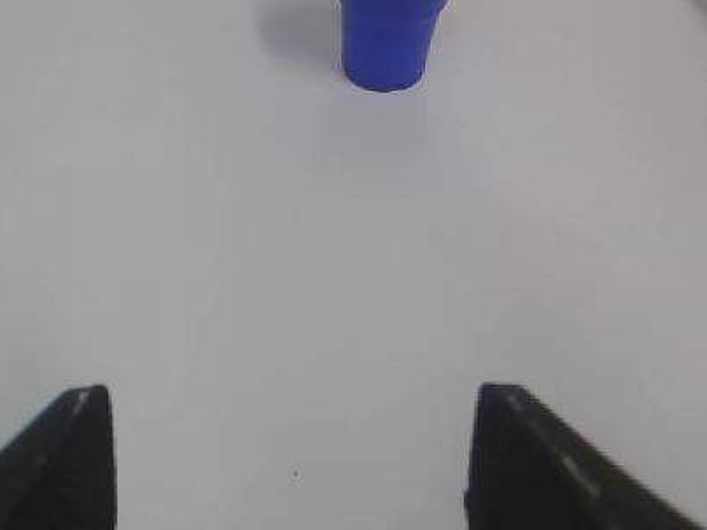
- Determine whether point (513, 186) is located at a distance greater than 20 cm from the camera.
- yep
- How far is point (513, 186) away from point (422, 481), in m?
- about 0.174 m
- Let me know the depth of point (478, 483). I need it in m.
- about 0.118 m
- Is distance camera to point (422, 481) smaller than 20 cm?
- nope
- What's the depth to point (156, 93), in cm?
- about 48.9 cm
